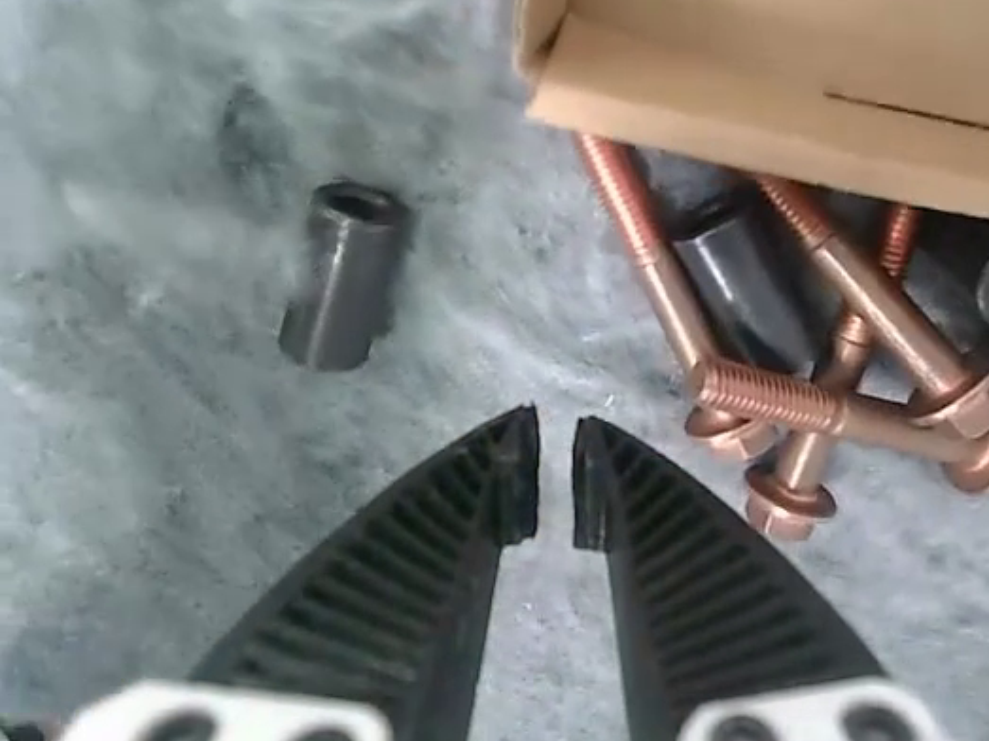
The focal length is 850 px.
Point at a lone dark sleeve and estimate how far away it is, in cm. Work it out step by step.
Location: (339, 271)
Edge pixels: (324, 371), (368, 186)
Size in the image = √((368 − 324)² + (371 − 186)²) = 190 px
Real size ≈ 4.0 cm
Distance = focal length × real size / size in the image = 850 × 4.0 / 190 = 17.9 cm
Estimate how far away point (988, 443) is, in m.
0.17
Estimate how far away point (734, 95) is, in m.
0.14
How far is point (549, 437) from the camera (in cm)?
19.4
